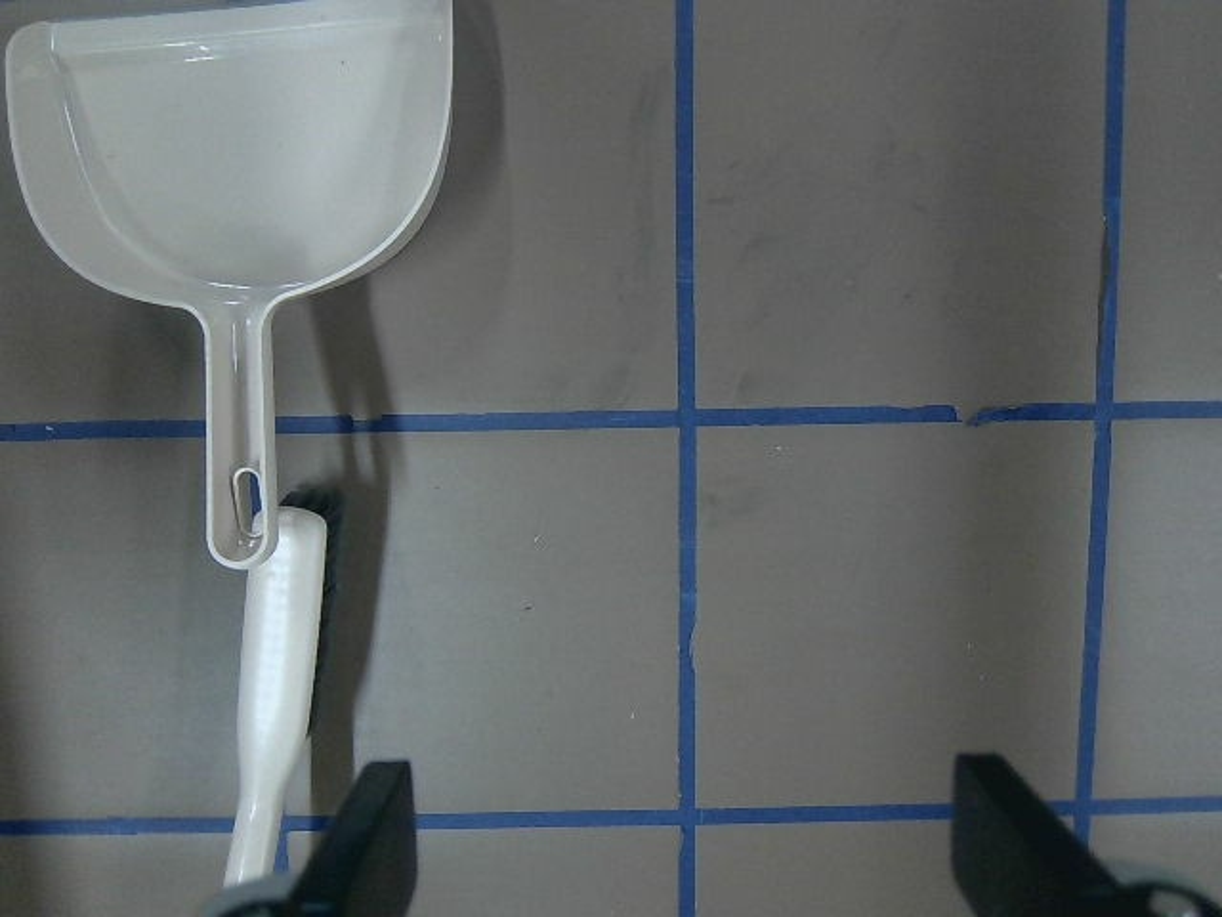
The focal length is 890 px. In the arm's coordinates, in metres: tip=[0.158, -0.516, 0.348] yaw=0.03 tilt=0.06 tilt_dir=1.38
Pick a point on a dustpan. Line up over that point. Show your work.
Dustpan: pixel (226, 161)
Going straight down, the gripper lands at: (633, 535)
Gap right in the image ≈ -0.218 m
Gap up in the image ≈ 0.210 m
Image right, in the arm's axes = (cos(yaw), sin(yaw)) = (cos(0.03), sin(0.03)) = (1.000, 0.030)
Image up, in the arm's axes = (-sin(yaw), cos(yaw)) = (-0.030, 1.000)
Move = gap right * image right + gap up * image up = -0.218 * (1.000, 0.030) + 0.210 * (-0.030, 1.000) = (-0.224, 0.203) m
Target = tip + move = (0.158, -0.516) + (-0.224, 0.203) = (-0.066, -0.313) m
Length of the move = sqrt((-0.224)^2 + 0.203^2) = 0.302 m
Lined up before moving (within 0.02 m)? 0.302 >= 0.02, so no
